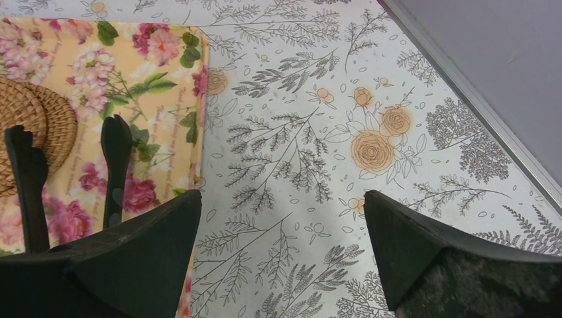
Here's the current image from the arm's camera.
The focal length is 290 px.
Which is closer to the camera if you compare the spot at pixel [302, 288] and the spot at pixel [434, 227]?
That's the spot at pixel [434, 227].
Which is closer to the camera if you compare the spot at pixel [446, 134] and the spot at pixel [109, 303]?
That's the spot at pixel [109, 303].
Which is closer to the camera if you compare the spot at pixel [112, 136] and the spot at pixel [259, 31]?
That's the spot at pixel [112, 136].
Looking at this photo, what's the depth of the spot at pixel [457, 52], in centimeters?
About 30 centimeters from the camera.
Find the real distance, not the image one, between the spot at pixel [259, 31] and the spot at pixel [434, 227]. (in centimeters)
Best guess: 26 centimeters.
